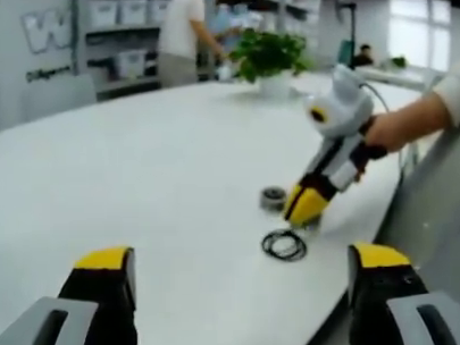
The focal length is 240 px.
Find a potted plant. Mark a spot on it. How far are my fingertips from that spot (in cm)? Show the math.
Where the fingertips would meet: at (243, 250), depth: about 11.6 cm
Potted plant: at (270, 57), depth: about 92.6 cm
Ahead = object depth - fingertip depth = 92.6 - 11.6 = 81.0 cm
Right of the fingertips: about 13.3 cm
Down from the fingertips: about -37.9 cm
Total distance = sqrt(ahead^2 + right^2 + down^2) = sqrt(81.0^2 + 13.3^2 + (-37.9)^2) = 90.4 cm
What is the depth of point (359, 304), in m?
0.067
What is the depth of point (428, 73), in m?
3.468
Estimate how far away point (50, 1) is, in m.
1.685
